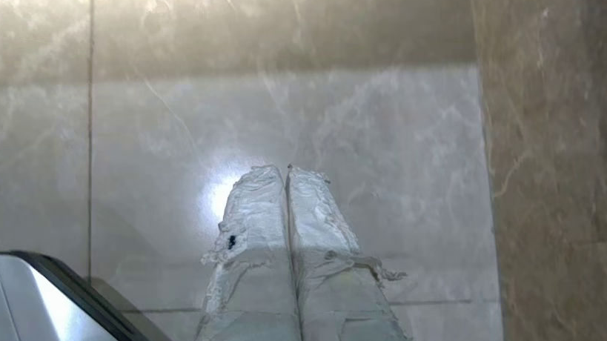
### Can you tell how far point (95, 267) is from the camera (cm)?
Its depth is about 62.4 centimeters.

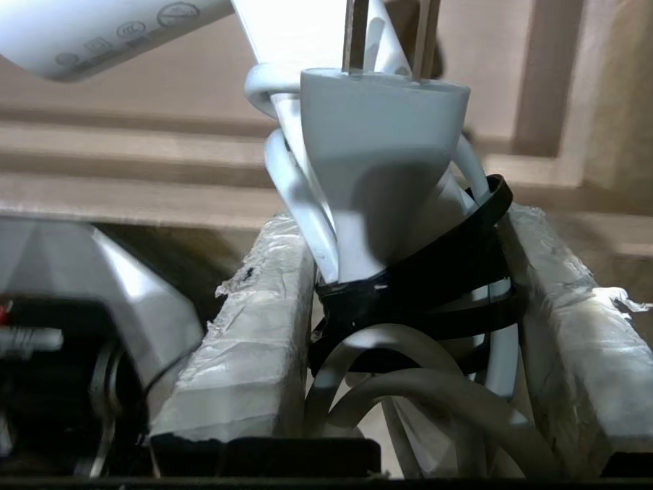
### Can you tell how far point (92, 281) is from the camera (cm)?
Its depth is about 53.9 centimeters.

